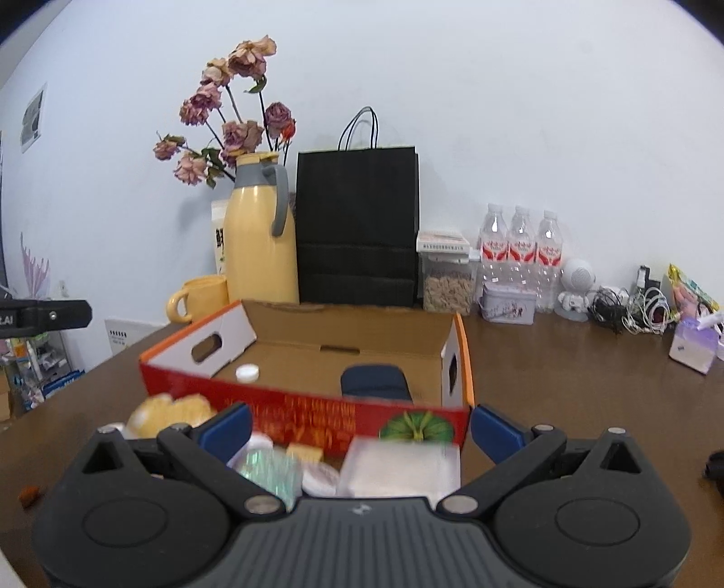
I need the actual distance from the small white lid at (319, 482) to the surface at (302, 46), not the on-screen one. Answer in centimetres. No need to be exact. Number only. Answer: 91
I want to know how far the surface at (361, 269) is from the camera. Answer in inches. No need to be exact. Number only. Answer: 26
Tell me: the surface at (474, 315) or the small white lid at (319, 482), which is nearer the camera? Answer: small white lid at (319, 482)
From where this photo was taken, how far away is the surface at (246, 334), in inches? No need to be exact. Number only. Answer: 19
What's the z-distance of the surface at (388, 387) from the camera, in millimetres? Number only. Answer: 342
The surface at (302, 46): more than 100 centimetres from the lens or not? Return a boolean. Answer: False
